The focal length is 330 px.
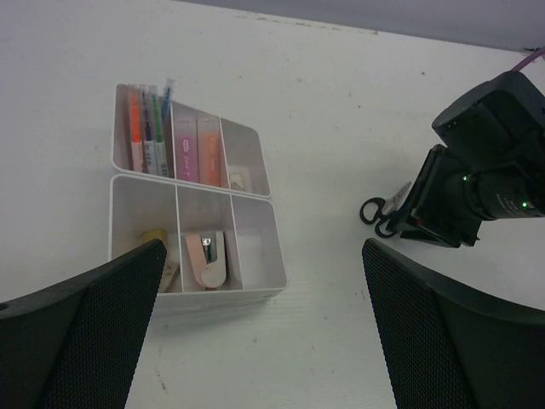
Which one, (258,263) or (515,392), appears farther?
(258,263)

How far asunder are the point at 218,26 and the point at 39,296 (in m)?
0.572

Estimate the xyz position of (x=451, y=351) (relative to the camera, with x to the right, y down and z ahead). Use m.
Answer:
(0.041, 0.034, 0.077)

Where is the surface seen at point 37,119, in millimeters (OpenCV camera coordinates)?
(-296, -107, 403)

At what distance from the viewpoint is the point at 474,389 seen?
0.231 feet

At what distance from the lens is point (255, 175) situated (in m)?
0.391

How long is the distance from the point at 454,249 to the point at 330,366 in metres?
0.248

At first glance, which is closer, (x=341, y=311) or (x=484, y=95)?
(x=484, y=95)

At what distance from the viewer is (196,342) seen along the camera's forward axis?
338mm

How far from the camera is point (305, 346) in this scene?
36.2 centimetres

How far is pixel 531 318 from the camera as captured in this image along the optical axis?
0.205 ft

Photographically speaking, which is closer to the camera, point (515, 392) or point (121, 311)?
point (515, 392)

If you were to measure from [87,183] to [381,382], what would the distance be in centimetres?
40.3

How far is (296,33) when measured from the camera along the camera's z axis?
59.6 cm

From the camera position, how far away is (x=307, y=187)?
455mm

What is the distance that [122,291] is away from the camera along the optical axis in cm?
11.1

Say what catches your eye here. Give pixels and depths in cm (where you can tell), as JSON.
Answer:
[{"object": "small tan eraser", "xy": [239, 179], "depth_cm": 41.1}, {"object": "clear organiser box", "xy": [256, 256]}]

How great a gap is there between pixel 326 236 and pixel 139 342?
325 millimetres
